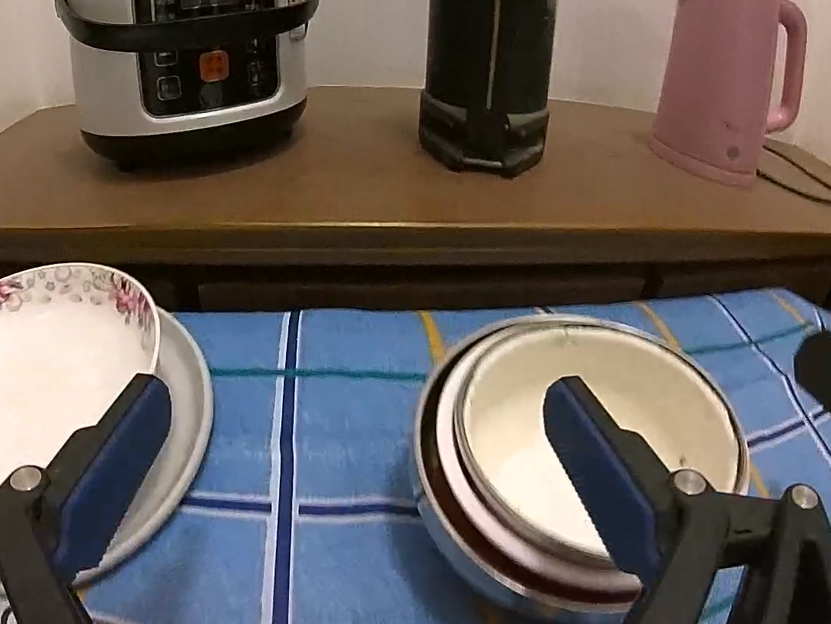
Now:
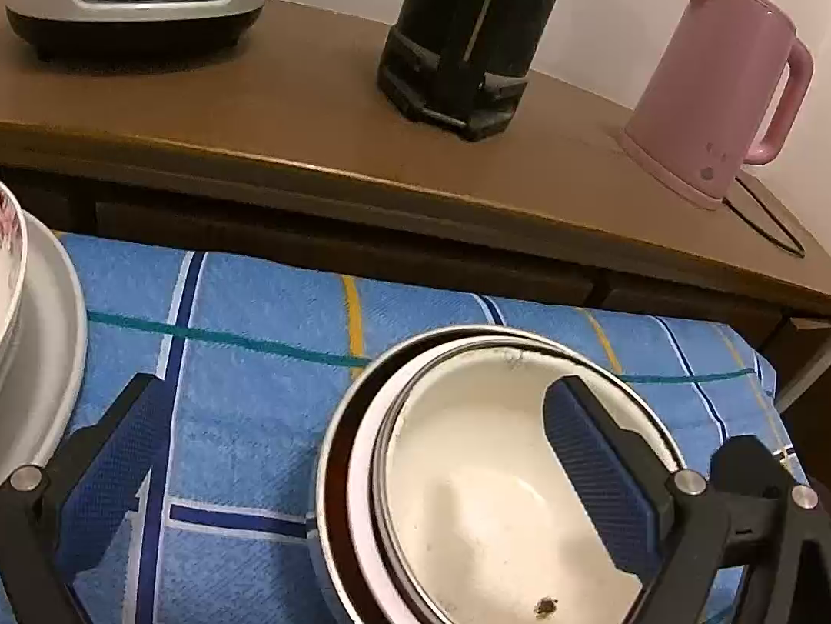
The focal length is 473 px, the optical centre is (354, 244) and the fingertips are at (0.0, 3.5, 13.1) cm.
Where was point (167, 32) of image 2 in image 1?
[231, 133]
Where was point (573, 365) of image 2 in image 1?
[622, 336]
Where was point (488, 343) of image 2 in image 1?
[535, 326]
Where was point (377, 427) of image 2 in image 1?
[453, 406]
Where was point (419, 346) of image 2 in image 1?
[478, 341]
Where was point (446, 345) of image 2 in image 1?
[498, 335]
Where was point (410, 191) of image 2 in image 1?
[463, 229]
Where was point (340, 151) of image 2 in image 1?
[398, 207]
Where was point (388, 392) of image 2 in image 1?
[456, 378]
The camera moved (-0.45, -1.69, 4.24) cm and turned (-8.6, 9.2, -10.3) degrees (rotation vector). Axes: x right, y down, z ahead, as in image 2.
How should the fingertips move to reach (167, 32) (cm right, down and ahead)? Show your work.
Match in image 1: (231, 133)
Lens distortion: too large to triangulate
Depth ≈ 26.1 cm
Right of the camera ≈ -11.8 cm
Down from the camera ≈ -13.4 cm
Offset = (right, down, depth) - fingertips = (-11.8, -13.4, 26.1) - (0.0, 3.5, 13.1) = (-11.8, -16.9, 13.0) cm
Would the fingertips close on that exact spot? no
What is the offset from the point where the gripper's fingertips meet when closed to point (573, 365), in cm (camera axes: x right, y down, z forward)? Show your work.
Match in image 1: (622, 336)
Lens distortion: large, but it mostly cancels out here
Corrected for the turn = (622, 336) rotated by (8.6, -9.2, 10.3) degrees = (513, 296)
Shift in y = 296 - 365 = -69 px
Pixels from centre = 296 - 244 = 52 px
Depth = (focal length × move down - pixels from centre × move ahead) / shift = (473 × (-1.69) - 52 × 4.24) / (-69) = (-799.37 - 220.48) / (-69) = -1019.85 / (-69) = 14.8 cm
Right of the camera ≈ 7.6 cm
Down from the camera ≈ 4.2 cm
Offset = (right, down, depth) - fingertips = (7.6, 4.2, 14.8) - (0.0, 3.5, 13.1) = (7.6, 0.7, 1.7) cm
Would the fingertips close on that exact spot? no
